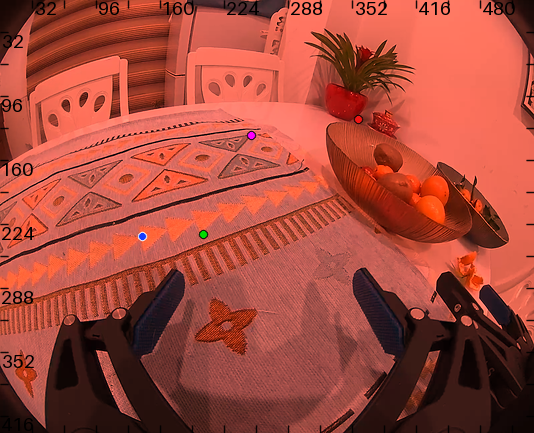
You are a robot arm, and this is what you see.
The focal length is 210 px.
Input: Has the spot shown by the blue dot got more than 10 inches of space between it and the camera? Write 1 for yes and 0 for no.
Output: 0
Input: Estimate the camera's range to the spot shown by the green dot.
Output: The spot shown by the green dot sits about 7 inches away.
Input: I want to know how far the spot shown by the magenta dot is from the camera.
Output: About 12 inches.
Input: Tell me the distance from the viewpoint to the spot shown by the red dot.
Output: I'd say 28 inches.
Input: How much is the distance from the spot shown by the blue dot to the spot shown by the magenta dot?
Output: It's about 9 inches.
